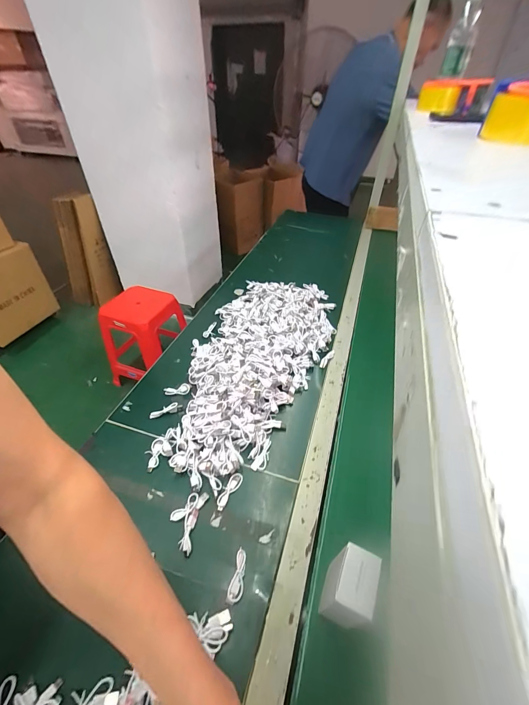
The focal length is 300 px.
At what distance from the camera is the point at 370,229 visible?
4.694ft

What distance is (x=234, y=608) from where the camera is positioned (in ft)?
1.277

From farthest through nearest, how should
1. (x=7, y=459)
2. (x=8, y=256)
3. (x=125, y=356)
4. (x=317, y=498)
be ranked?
(x=8, y=256) → (x=125, y=356) → (x=317, y=498) → (x=7, y=459)

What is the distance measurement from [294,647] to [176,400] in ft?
1.445

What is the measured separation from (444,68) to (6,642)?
5.210 ft

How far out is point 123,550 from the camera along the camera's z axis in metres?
0.261

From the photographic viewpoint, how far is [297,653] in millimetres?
375

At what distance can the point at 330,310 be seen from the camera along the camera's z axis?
0.894 meters

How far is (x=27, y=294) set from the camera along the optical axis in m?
1.873

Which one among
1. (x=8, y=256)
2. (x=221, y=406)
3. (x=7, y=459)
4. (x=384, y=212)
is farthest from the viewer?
(x=8, y=256)

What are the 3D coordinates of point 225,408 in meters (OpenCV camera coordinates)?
(-0.072, 0.103, 0.553)

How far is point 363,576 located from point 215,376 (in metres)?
0.408

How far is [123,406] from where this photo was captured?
24.96 inches

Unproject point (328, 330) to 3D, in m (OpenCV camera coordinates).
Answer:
(0.171, -0.060, 0.805)

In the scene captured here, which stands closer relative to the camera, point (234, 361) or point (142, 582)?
point (142, 582)

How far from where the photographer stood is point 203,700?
0.235m

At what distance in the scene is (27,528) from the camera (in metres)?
0.255

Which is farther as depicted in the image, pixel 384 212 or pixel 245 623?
pixel 384 212

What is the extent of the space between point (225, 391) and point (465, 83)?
939 millimetres

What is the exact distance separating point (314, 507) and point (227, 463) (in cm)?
16.1

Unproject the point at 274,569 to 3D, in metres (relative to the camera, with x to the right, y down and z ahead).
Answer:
(0.014, 0.305, 0.423)

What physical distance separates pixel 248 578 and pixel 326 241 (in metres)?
1.305
